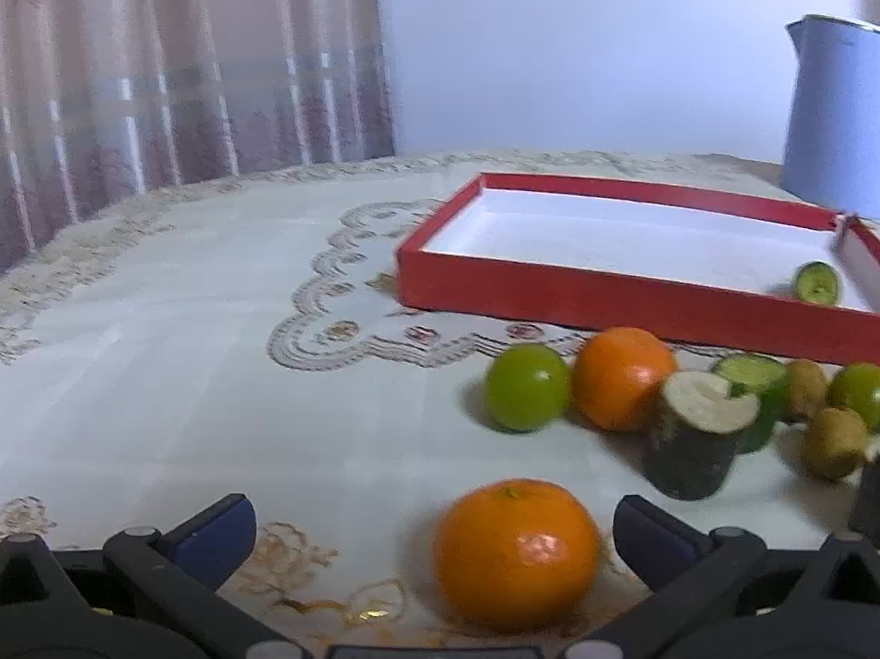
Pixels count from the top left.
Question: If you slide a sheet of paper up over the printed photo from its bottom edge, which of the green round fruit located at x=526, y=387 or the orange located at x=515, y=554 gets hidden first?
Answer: the orange

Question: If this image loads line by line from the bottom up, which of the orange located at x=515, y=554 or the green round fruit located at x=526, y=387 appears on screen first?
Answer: the orange

